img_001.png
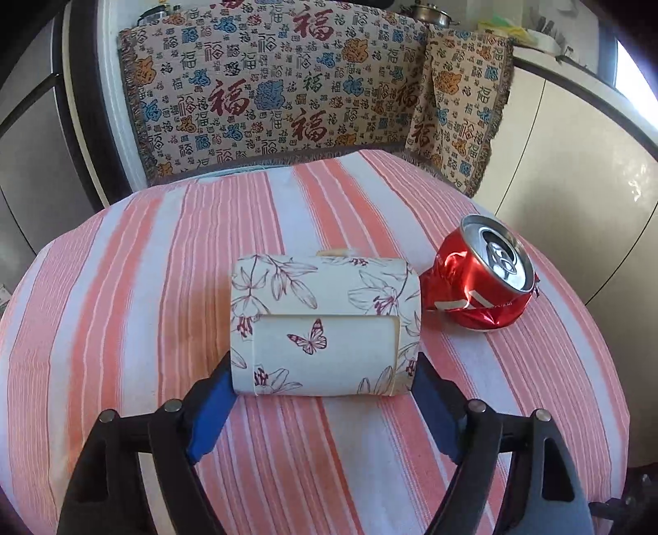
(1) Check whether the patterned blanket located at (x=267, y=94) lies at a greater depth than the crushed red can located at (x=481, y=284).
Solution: yes
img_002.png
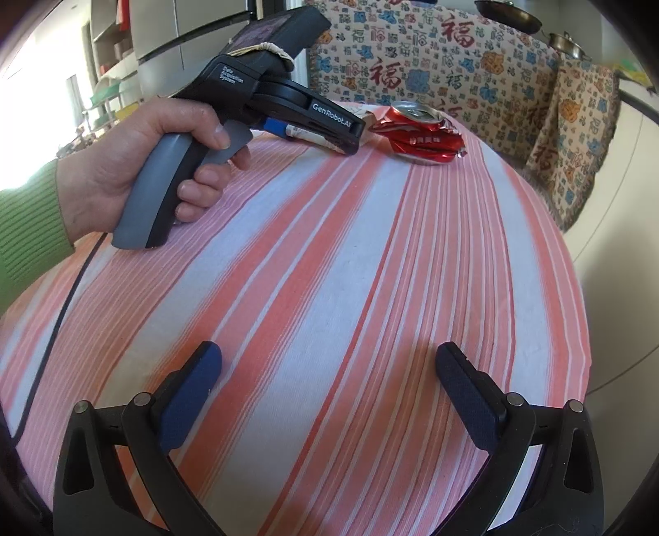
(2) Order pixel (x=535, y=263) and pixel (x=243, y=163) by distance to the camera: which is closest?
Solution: Looks like pixel (x=535, y=263).
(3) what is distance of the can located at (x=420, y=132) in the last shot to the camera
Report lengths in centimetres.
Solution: Approximately 20.0 cm.
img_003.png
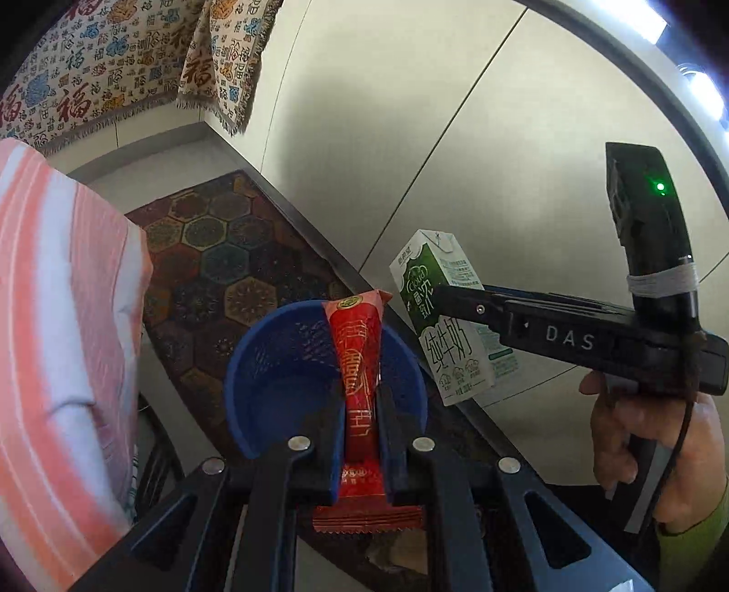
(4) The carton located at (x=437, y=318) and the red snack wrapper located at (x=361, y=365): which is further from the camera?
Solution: The carton, by depth.
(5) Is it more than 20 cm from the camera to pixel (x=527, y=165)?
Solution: yes
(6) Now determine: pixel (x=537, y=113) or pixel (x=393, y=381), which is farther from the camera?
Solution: Pixel (x=393, y=381) is more distant.
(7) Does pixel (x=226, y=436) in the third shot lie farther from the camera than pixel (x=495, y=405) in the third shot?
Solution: no
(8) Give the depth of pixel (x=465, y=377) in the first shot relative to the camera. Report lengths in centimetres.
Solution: 11.4 cm, roughly.
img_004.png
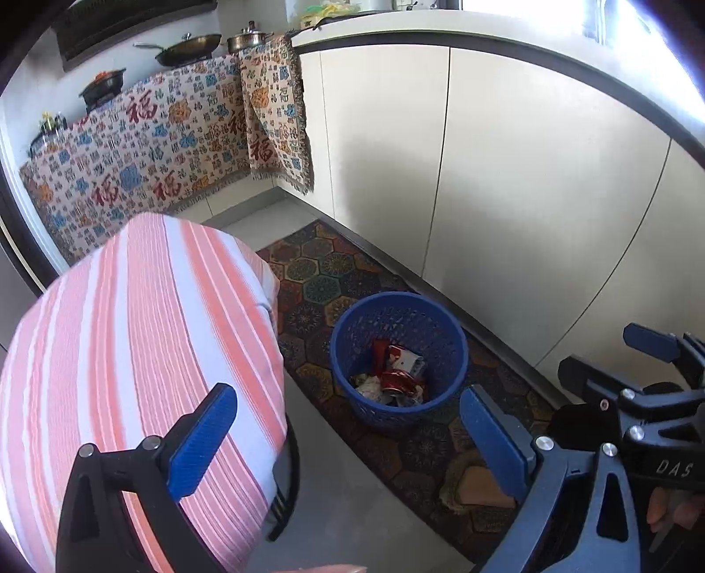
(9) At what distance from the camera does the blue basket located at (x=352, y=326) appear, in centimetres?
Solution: It's 54.8 cm away.
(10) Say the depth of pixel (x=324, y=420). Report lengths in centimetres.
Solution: The camera is 64.0 cm from pixel (x=324, y=420).
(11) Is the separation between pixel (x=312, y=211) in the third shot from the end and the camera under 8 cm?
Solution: no
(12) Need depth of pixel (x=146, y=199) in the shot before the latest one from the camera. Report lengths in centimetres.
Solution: About 61.5 cm from the camera.
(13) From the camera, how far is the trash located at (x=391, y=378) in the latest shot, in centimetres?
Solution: Around 57.9 cm.
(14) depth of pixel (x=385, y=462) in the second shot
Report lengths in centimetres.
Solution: Roughly 7.8 cm.
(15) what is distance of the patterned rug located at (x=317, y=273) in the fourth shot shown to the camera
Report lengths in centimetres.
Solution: It's roughly 95.0 cm from the lens.
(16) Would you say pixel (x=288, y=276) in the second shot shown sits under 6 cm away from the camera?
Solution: no
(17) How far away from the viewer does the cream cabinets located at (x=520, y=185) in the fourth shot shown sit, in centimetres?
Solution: Maybe 37.9 cm.
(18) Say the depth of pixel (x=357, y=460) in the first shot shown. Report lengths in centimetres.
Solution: Its depth is about 8.9 cm.
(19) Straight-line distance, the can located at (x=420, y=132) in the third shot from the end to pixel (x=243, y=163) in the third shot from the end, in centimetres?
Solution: I get 16.2 cm.
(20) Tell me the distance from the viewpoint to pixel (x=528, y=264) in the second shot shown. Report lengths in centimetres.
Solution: Estimated at 13.4 cm.
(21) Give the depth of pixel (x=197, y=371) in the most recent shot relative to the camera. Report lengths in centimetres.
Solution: I'd say 21.9 cm.
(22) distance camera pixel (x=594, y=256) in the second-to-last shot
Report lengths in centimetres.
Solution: It's roughly 27.3 cm from the lens.
